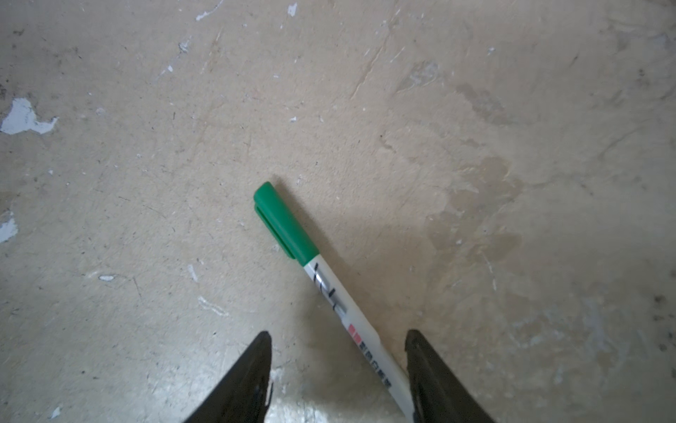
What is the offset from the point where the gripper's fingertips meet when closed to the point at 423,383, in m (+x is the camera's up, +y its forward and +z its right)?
(0.001, -0.022, 0.027)

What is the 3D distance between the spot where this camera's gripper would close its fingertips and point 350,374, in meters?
0.03

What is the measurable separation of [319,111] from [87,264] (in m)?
0.14

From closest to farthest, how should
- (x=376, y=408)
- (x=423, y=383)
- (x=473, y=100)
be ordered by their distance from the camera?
(x=423, y=383), (x=376, y=408), (x=473, y=100)

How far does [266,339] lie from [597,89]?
21.2cm

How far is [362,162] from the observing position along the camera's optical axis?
0.13 metres

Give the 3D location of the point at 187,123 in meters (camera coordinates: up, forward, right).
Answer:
(0.045, 0.133, -0.084)

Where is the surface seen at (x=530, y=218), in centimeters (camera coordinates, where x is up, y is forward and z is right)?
(-0.4, 12.3, 10.0)

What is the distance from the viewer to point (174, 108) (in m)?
0.13

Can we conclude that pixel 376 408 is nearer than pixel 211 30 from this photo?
Yes

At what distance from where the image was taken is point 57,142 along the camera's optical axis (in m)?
0.13

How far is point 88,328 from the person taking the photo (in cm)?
11.7

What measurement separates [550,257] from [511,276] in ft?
0.07

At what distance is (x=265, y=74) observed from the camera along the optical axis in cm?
13.7

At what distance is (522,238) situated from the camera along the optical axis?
0.12 metres

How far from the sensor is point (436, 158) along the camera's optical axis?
12.9 centimetres

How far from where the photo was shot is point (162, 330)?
117mm

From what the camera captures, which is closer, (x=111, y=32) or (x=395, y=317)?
(x=395, y=317)

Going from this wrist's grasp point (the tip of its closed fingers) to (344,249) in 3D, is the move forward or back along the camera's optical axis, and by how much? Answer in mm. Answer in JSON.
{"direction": "forward", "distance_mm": 27}

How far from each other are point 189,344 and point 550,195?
197 millimetres

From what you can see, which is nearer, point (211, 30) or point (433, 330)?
point (433, 330)

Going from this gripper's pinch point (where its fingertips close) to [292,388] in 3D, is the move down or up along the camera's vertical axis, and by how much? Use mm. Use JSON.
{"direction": "down", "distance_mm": 29}

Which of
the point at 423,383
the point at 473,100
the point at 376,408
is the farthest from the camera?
the point at 473,100

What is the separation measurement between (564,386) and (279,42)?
0.22 meters

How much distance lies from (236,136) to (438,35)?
129 millimetres

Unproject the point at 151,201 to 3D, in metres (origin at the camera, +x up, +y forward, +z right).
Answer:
(0.004, 0.126, -0.098)

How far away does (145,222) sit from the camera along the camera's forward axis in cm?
12.4
